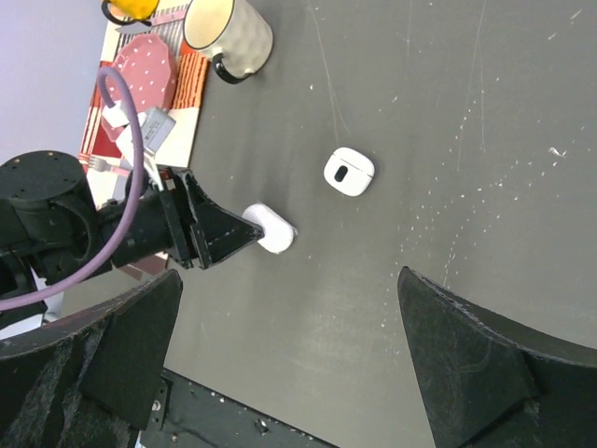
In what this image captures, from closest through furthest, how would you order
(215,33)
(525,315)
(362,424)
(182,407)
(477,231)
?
(525,315) → (477,231) → (362,424) → (215,33) → (182,407)

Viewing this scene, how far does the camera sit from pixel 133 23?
68.4cm

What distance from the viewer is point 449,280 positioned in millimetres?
342

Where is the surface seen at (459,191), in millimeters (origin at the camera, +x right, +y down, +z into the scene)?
(153, -34, 347)

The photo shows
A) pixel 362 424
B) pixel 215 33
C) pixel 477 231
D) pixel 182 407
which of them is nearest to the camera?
pixel 477 231

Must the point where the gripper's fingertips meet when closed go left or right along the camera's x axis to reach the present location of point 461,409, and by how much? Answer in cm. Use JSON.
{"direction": "right", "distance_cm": 4.6}

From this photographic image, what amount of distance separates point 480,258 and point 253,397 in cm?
30.6

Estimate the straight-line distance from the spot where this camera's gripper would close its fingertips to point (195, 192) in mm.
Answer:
231

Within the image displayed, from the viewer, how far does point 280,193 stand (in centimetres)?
46.0

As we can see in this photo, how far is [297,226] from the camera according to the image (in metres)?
0.441

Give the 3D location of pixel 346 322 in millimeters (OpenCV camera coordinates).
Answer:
(52, 102, 391)

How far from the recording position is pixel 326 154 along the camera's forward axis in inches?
16.96

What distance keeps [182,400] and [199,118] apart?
1.353ft

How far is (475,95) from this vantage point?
350 mm

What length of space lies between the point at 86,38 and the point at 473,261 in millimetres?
843

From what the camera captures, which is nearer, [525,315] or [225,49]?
[525,315]

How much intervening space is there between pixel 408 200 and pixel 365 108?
0.389 feet

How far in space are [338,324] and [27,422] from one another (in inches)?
13.86

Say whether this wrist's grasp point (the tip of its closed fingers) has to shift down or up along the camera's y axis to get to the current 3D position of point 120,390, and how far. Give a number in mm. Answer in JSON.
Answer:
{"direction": "down", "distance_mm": 24}

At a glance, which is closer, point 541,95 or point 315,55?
point 541,95

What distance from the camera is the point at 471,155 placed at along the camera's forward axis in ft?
1.132

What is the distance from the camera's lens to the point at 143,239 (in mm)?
336

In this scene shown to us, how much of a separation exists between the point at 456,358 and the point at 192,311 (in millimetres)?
469

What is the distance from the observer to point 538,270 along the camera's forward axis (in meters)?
0.305

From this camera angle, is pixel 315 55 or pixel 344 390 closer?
pixel 344 390

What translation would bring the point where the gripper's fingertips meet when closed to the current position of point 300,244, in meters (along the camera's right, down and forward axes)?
(0.007, 0.000, 0.286)

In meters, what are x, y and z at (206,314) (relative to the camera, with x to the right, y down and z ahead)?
(-0.126, 0.120, 0.502)
